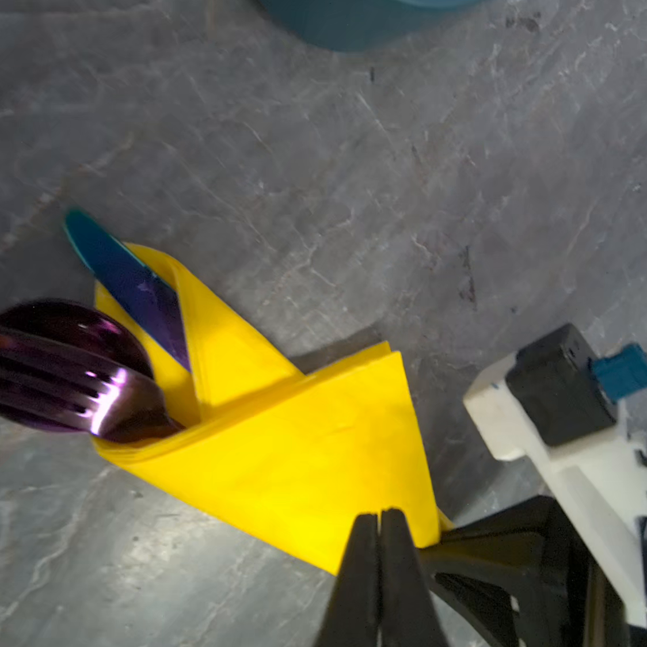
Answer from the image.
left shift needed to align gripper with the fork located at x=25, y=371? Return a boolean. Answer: true
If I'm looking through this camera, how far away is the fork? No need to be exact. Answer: 109 millimeters
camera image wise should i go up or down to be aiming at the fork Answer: up
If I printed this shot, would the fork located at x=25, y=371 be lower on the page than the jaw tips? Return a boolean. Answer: false
